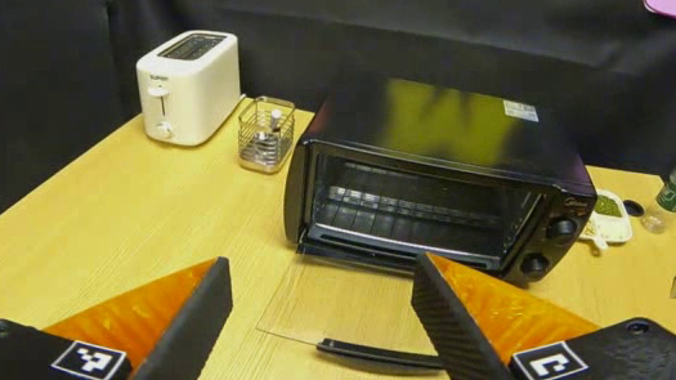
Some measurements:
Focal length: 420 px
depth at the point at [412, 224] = 51.2 centimeters
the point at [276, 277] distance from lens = 48.3 centimeters
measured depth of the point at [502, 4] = 70.6 centimeters
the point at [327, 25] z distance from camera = 76.6 centimeters
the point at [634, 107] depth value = 75.9 centimeters
